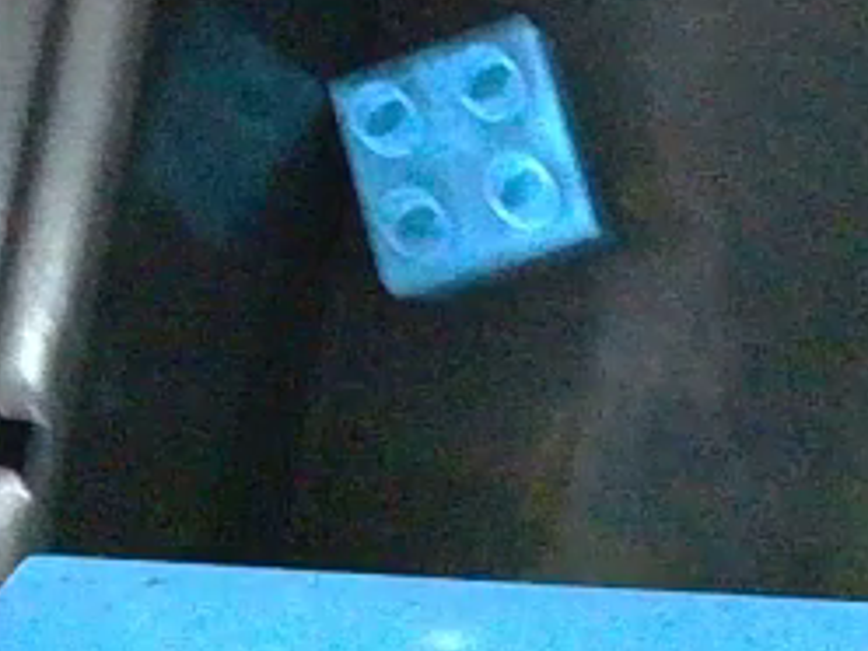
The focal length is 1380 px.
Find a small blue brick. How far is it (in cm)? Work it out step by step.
Position in the image: (453, 134)
Edge pixels: (429, 51), (498, 271)
Size in the image = sqrt((498 - 429)^2 + (271 - 51)^2) = 231 px
Real size ≈ 3.3 cm
Depth = focal length * real size / size in the image = 1380 * 3.3 / 231 = 19.7 cm
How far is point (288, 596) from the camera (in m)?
0.089
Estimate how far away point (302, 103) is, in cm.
19.4
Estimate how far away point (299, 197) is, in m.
0.196
